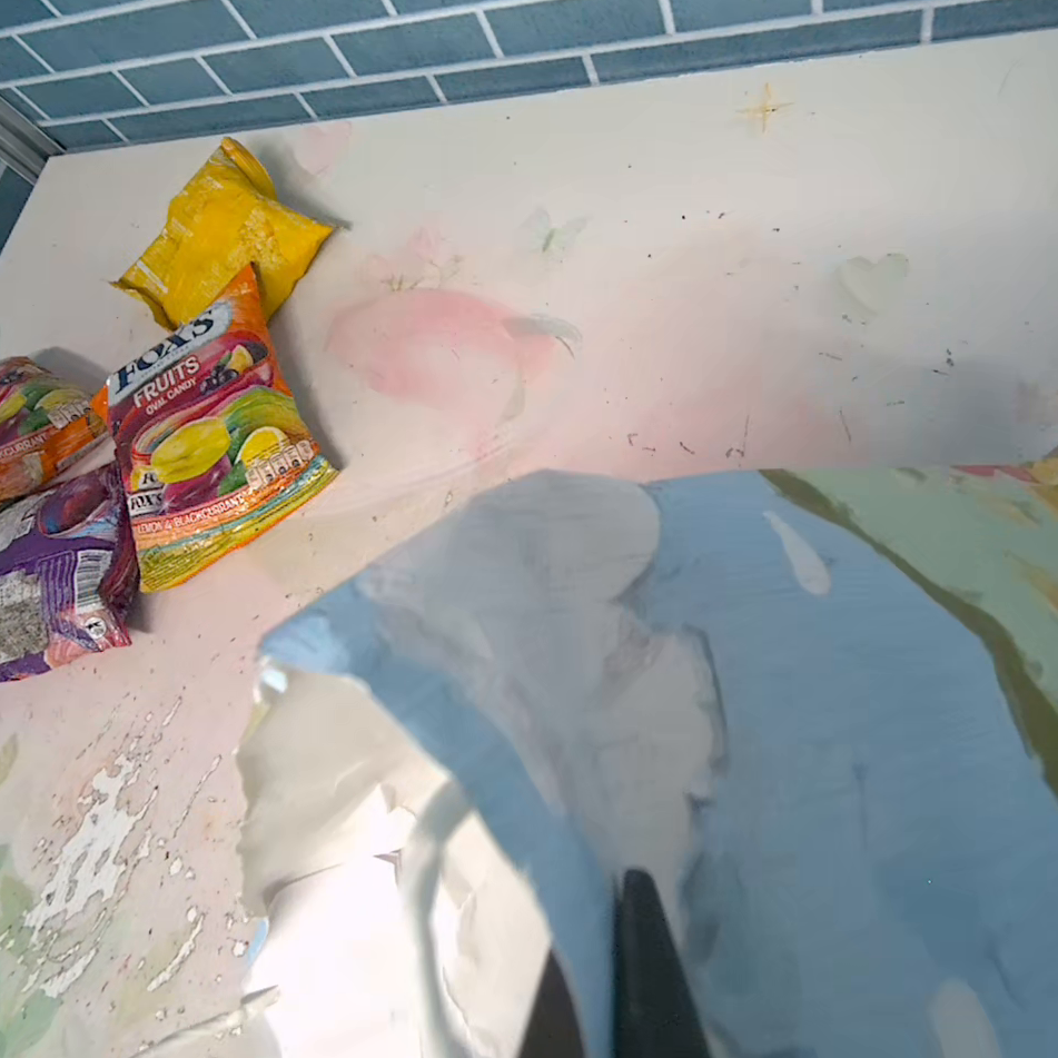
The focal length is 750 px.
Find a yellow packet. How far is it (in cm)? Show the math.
Pixel: (231, 225)
Opposite edges: (164, 327), (275, 194)
Span in the image = √((275 − 164)² + (327 − 194)²) = 173 px
True span ≈ 11.6 cm
Depth = focal length × true span ÷ span in the image = 750 × 11.6 ÷ 173 = 50.3 cm
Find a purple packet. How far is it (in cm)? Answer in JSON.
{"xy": [39, 577], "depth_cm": 42.4}
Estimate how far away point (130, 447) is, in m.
0.44
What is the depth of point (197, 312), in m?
0.50
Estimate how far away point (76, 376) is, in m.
0.55
